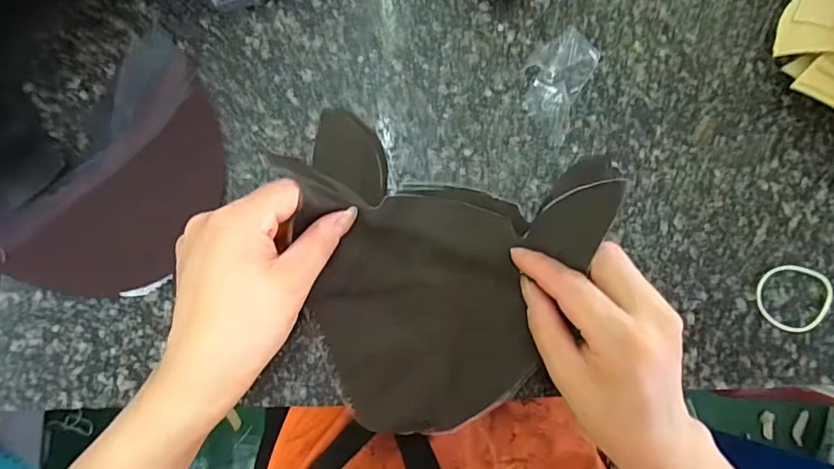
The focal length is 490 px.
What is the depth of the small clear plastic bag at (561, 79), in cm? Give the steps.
Edges: (582, 33), (540, 133)
Physical span ≈ 7.3 cm
Span in the image = sqrt((582 - 540)^2 + (133 - 33)^2) = 108 px
Distance from the camera = focal length * physical span / span in the image = 490 * 7.3 / 108 = 33.1 cm
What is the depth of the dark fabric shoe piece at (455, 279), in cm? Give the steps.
Edges: (278, 236), (605, 234)
Physical span ≈ 19.0 cm
Span in the image = sqrt((605 - 278)^2 + (236 - 234)^2) = 327 px
Distance from the camera = focal length * physical span / span in the image = 490 * 19.0 / 327 = 28.5 cm
